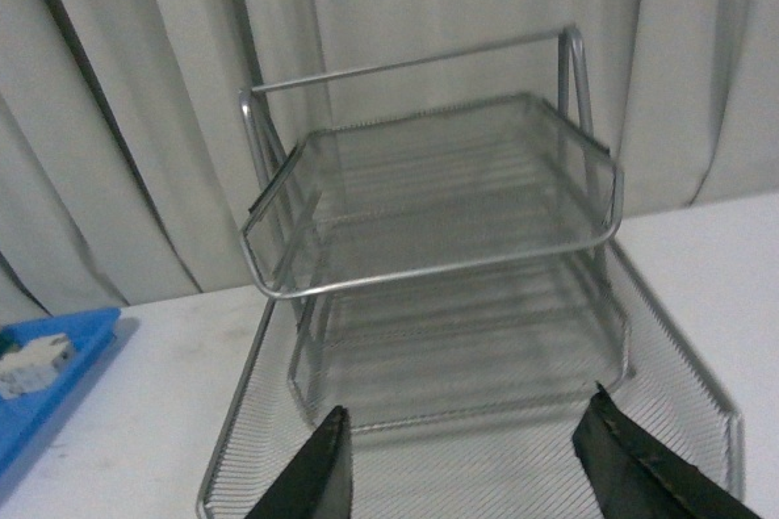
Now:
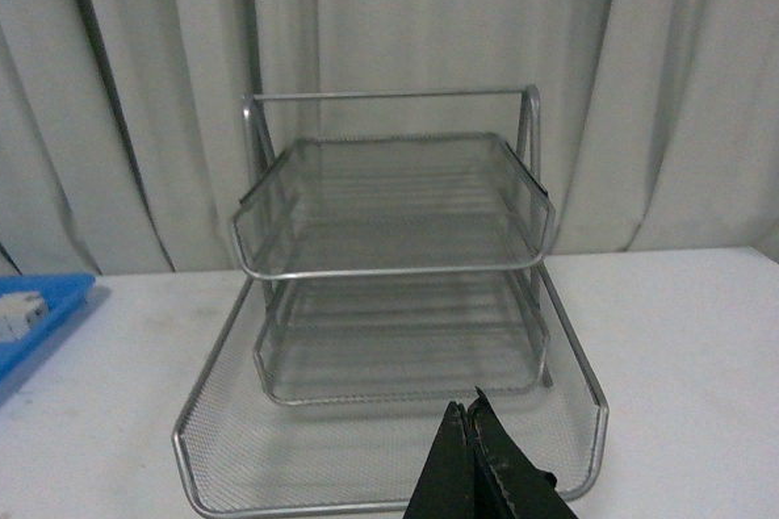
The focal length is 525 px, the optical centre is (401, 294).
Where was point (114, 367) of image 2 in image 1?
[147, 406]
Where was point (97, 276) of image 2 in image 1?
[124, 308]
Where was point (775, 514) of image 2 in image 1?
out of view
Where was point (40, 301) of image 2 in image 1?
[65, 343]
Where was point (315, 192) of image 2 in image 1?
[337, 187]
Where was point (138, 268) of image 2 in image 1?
[164, 294]
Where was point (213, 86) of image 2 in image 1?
[209, 86]
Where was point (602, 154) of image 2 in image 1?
[657, 96]
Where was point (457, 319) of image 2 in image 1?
[513, 309]
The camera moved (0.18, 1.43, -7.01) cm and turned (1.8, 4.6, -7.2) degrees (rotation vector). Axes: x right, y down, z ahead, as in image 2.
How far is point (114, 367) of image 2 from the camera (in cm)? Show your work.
In image 1: (147, 406)
Lens distortion: small
With the camera's turn undone = (147, 406) rotated by (-1.8, -4.6, 7.2) degrees = (77, 392)
Parallax in x = 77 − 114 = -37 px
Pixels from centre = 77 − 401 = -324 px
Depth = (focal length × move right − pixels from centre × move ahead) ÷ parallax = (525 × 0.18 − (-324) × (-7.01)) ÷ (-37) = (94.5 − 2271.24) ÷ (-37) = -2176.74 ÷ (-37) = 58.8 cm
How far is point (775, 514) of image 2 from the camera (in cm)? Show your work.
In image 1: out of view, so can't triangulate
Depth by eye ≈ 40.2 cm
